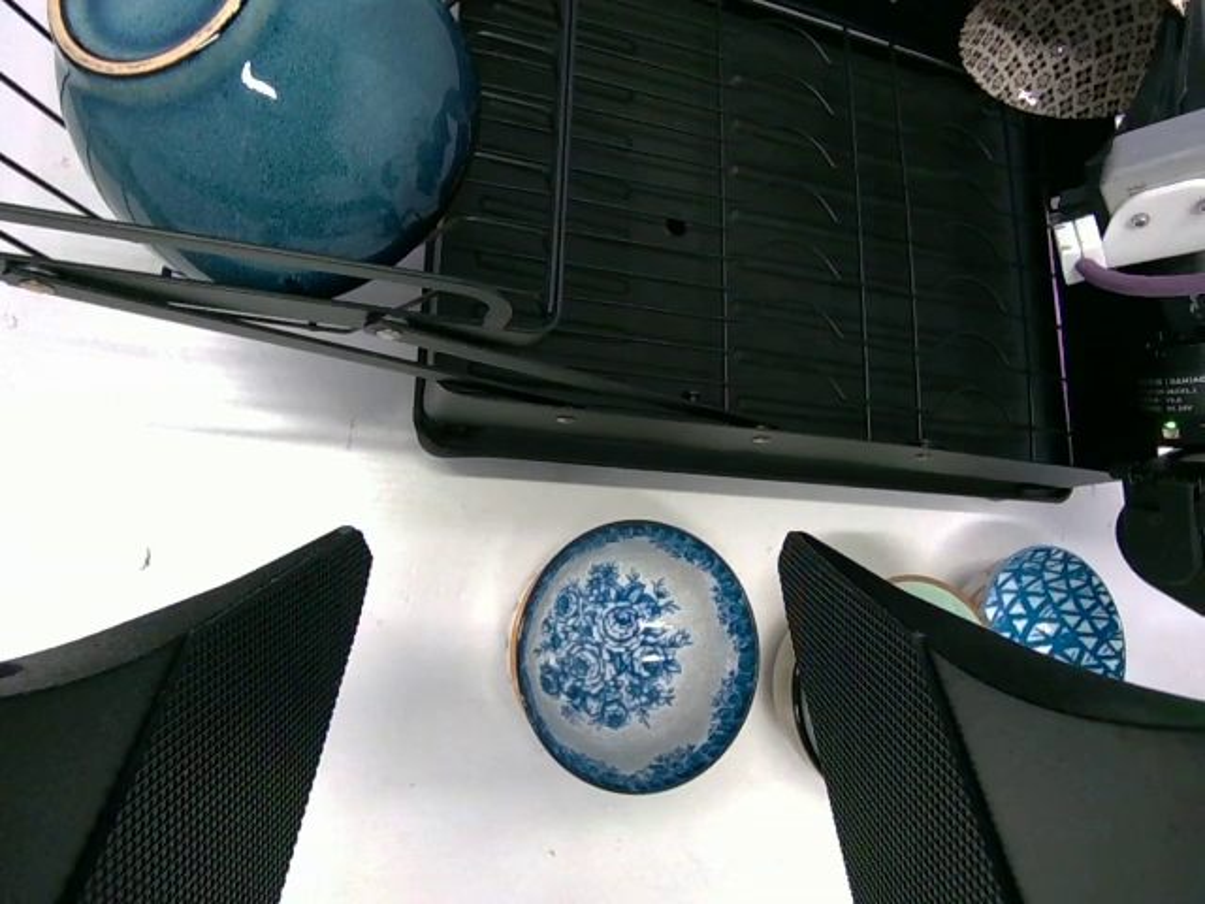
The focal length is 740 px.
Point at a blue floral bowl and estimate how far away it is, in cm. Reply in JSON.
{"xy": [639, 652], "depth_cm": 37.6}
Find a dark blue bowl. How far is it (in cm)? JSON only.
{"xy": [266, 113], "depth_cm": 18.7}
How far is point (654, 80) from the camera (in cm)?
43.4
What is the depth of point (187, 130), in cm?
18.8
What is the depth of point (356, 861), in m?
0.340
